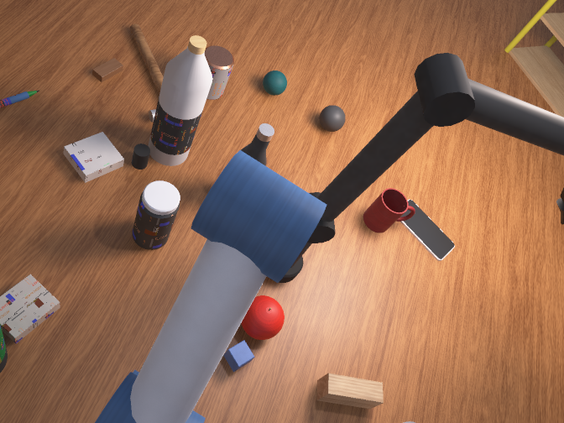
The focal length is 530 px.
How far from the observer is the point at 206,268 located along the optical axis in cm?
36.7

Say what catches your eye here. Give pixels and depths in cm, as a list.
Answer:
- box (93, 156): 105.8 cm
- can (218, 69): 119.4 cm
- jar (155, 215): 91.9 cm

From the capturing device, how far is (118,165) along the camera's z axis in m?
1.09

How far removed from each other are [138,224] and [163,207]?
0.09 metres

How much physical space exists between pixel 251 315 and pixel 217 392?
14.4 centimetres

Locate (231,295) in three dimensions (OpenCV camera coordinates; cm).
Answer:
(-3.5, 5.8, 36.5)

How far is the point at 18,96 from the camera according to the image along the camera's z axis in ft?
3.56

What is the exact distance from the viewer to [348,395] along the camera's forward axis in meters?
0.95

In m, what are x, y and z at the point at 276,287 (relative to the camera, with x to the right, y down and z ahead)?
(-0.011, 0.155, 1.077)

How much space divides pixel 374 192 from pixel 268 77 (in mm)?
390

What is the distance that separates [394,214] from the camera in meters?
1.18

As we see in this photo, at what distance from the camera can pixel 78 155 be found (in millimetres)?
1047

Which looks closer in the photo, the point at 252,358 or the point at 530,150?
the point at 252,358

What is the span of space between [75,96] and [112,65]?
119 mm

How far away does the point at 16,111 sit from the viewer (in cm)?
108.1

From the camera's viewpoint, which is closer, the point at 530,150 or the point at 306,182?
the point at 306,182

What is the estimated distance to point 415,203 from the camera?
132.5 centimetres

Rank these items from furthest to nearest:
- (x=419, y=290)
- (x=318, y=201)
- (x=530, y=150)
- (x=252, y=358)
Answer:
(x=530, y=150) → (x=419, y=290) → (x=252, y=358) → (x=318, y=201)
